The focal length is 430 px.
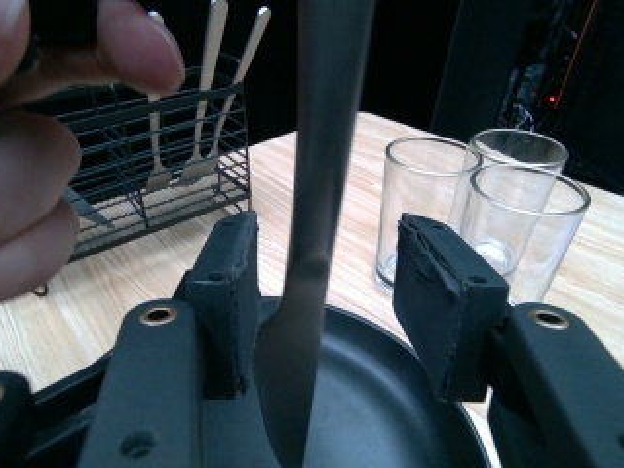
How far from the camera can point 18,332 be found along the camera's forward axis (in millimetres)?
293

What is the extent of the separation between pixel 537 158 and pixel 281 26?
1.242m

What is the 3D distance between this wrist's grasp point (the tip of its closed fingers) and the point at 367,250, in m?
0.270

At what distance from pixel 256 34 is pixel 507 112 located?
1609 mm

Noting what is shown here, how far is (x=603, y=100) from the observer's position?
1640mm

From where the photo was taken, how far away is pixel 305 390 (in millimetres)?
131

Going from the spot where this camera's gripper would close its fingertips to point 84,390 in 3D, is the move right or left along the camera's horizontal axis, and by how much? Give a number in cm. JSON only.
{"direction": "left", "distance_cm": 3.8}

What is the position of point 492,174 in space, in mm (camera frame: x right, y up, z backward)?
(114, 38, -274)

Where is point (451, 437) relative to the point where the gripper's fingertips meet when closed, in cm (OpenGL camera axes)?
(6.3, -9.1, -9.2)

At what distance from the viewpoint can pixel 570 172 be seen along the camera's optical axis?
6.184 feet

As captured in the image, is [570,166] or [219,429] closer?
[219,429]

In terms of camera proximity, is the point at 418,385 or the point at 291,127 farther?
the point at 291,127

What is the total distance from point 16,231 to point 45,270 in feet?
0.037

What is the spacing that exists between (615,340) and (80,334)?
37.3 cm

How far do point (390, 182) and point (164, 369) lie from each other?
0.248 m

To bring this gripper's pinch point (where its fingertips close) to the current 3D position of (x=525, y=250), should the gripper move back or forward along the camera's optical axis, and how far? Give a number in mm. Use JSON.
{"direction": "forward", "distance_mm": 128}

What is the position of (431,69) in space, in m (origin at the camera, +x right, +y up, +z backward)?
(0.392, 0.542, -1.406)

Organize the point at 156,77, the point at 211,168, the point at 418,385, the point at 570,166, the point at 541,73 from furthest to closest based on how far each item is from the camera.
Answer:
the point at 570,166, the point at 541,73, the point at 211,168, the point at 418,385, the point at 156,77

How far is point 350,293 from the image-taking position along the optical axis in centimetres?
33.3

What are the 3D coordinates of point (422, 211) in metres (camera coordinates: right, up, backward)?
(0.072, 0.015, -0.281)

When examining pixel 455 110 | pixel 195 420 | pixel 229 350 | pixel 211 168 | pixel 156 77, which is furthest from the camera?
pixel 455 110

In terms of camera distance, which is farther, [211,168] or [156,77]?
[211,168]

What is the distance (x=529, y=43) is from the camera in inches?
64.20

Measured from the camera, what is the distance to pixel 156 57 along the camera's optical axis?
98 mm

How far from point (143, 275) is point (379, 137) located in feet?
1.243

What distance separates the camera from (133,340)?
62 millimetres

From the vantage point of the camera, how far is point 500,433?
0.071 metres
